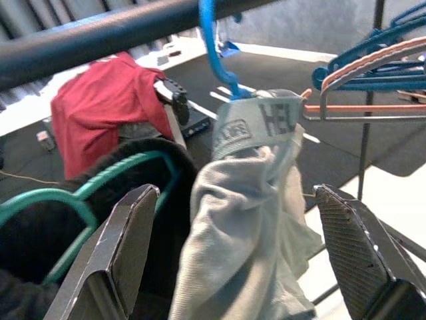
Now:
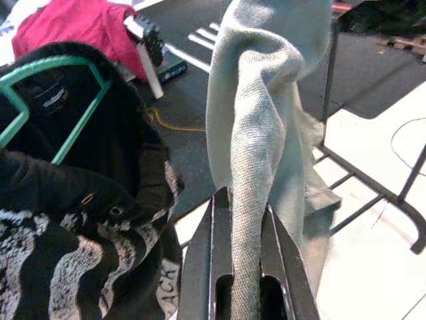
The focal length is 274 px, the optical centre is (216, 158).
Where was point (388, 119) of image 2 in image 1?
[425, 177]
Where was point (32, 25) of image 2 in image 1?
[70, 89]
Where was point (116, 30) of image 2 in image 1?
[147, 93]
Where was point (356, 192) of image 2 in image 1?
hidden
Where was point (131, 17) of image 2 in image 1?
[161, 81]
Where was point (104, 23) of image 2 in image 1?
[135, 87]
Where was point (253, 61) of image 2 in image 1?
moved
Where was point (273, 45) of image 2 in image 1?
moved
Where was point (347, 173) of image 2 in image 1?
hidden
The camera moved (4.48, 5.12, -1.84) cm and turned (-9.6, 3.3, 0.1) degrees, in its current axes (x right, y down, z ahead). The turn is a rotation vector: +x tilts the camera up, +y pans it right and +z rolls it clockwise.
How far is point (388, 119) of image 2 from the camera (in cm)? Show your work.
Same point in image 1: (425, 177)
Lens distortion: small
Corrected for the turn = (425, 177) rotated by (9.6, -3.3, -0.1) degrees = (402, 131)
Disparity in x = 402 - 388 = 14 px
Pixels from centre = 402 - 216 = 186 px
Depth = (focal length * move right - pixels from centre * move ahead) / disparity = (274 * 4.48 - 186 * (-1.84)) / 14 = (1227.52 - (-342.24)) / 14 = 1569.76 / 14 = 112.1 cm
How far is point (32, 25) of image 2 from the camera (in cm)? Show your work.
Same point in image 1: (70, 89)
Lens distortion: small
Corrected for the turn = (70, 89) rotated by (9.6, -3.3, -0.1) degrees = (39, 34)
Disparity in y = 34 - 25 = 9 px, too small to triangulate
Depth ≈ 126.1 cm
